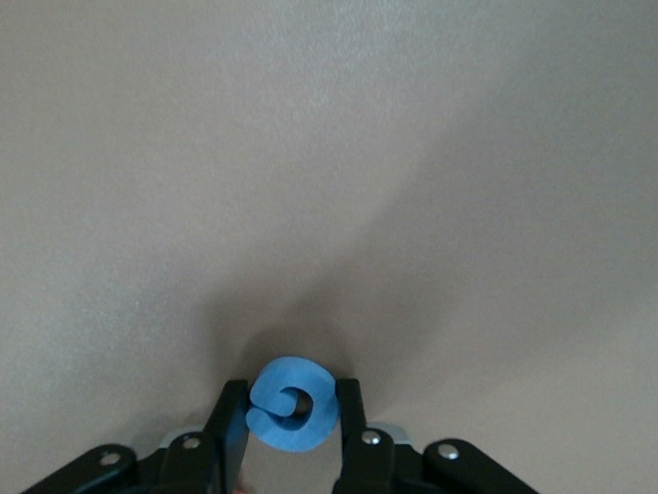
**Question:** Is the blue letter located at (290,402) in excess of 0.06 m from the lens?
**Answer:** Yes

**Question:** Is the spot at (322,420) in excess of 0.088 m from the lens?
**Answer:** Yes

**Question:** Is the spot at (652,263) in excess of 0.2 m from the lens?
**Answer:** No

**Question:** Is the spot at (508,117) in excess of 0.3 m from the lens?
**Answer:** No

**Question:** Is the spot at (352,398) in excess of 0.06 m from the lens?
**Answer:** Yes

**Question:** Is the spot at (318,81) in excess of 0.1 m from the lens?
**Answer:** Yes

